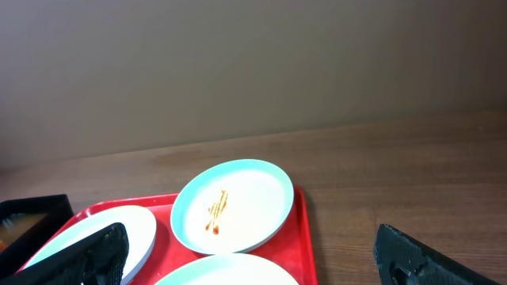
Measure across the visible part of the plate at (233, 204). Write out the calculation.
Real span ≈ 18.2 cm
Opposite edges: (172, 209), (292, 203)
Apparent span = sqrt((292 - 172)^2 + (209 - 203)^2) = 120 px
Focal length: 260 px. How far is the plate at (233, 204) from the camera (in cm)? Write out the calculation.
Distance from the camera = focal length * real span / apparent span = 260 * 18.2 / 120 = 39.4 cm
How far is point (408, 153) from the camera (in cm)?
44.4
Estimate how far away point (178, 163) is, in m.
0.60
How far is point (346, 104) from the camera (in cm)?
58.4
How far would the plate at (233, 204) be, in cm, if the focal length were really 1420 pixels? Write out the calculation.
Distance from the camera = focal length * real span / apparent span = 1420 * 18.2 / 120 = 215.4 cm
